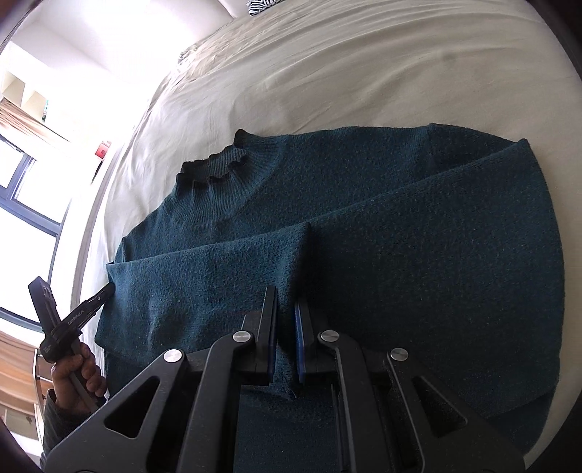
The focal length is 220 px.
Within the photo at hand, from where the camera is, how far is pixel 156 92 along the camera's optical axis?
86.9 cm

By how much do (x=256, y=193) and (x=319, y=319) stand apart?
0.126 meters

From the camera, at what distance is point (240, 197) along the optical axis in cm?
19.6

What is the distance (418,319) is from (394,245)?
41 mm

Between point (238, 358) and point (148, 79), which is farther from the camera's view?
point (148, 79)

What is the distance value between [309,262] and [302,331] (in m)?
0.056

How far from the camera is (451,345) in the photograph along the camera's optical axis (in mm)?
80

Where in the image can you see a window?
(26,189)

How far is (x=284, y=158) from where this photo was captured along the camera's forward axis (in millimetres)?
181

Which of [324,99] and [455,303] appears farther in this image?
[324,99]

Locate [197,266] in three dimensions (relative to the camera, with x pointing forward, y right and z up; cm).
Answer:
(18.1, -7.8, -2.8)

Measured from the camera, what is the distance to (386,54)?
0.163 m

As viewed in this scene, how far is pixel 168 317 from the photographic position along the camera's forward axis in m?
0.182

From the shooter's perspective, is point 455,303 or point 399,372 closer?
point 399,372

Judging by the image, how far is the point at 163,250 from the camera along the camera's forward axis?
0.789 feet

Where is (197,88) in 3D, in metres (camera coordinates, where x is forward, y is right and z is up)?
(0.423, -0.218, 0.345)

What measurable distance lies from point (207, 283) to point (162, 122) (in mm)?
517

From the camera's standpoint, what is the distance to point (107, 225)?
409mm

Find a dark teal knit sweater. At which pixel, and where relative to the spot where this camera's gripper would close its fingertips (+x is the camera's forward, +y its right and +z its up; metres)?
[364, 226], offset (-0.008, 0.041, 0.041)
